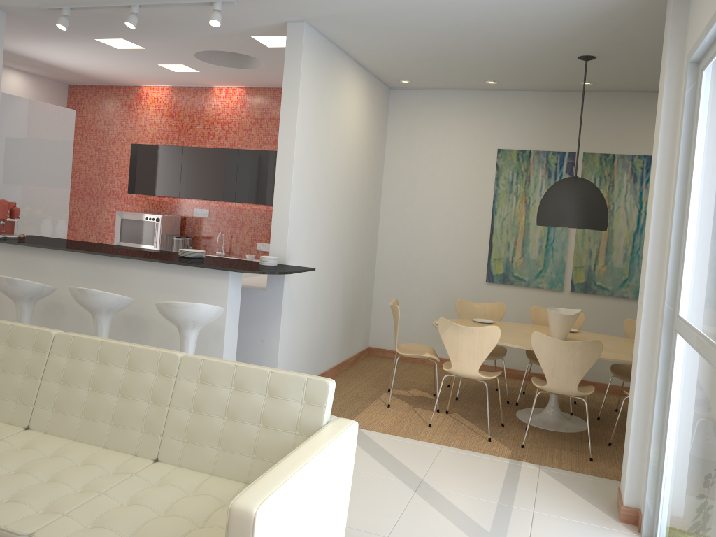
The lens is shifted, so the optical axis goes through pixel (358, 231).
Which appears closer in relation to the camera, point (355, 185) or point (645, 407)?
point (645, 407)

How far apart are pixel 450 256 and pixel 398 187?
40.5 inches

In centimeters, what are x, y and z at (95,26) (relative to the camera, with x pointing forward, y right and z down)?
(569, -242, -189)

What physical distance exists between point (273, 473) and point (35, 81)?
7.99 meters

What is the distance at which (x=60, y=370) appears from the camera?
3.18 metres

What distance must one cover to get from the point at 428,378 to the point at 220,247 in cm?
328

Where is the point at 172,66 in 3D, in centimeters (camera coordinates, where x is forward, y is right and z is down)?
(721, -216, -192)

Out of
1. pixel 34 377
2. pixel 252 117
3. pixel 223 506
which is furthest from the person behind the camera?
pixel 252 117

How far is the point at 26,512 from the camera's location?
2.36 meters

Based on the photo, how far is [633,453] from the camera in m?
3.62

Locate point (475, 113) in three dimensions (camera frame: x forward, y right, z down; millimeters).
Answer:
(7022, 1337, -1342)

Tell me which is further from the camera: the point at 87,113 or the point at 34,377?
the point at 87,113

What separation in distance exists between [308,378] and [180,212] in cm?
601

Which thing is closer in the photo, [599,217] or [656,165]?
[656,165]

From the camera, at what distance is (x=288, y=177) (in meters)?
5.05

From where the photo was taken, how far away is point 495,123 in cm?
695

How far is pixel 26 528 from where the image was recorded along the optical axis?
7.36 ft

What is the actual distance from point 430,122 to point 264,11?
9.37ft

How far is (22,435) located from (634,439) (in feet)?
10.9

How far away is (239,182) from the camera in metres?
7.62

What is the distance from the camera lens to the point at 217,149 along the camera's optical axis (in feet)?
25.3

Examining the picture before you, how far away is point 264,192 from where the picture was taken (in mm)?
7505

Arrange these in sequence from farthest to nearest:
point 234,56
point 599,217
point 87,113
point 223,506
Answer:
1. point 87,113
2. point 234,56
3. point 599,217
4. point 223,506
